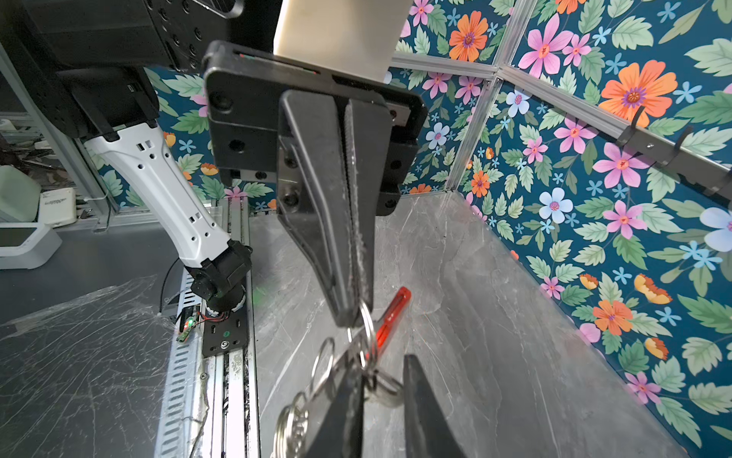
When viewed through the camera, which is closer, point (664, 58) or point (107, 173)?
point (664, 58)

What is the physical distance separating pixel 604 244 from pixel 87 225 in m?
1.173

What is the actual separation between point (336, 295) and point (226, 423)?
465 millimetres

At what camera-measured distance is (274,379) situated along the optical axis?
1.447ft

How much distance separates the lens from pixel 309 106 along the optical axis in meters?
0.097

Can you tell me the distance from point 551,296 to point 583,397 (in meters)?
0.247

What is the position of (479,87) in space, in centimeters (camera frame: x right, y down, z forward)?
(29.9, -39.5, 81.0)

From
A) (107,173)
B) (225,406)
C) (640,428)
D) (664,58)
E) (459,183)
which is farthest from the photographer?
(459,183)

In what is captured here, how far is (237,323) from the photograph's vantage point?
48.6cm

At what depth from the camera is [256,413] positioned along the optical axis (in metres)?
0.404

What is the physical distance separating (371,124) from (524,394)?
1.976 feet

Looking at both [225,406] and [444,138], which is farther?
[444,138]

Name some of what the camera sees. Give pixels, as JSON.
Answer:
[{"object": "silver ring", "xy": [367, 323]}]

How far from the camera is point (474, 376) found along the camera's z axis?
0.509m

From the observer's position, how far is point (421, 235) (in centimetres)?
77.0

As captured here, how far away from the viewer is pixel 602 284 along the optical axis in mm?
606

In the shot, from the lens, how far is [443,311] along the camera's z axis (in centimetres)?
59.9

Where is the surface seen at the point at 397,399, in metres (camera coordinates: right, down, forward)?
(0.005, 0.061, 0.094)
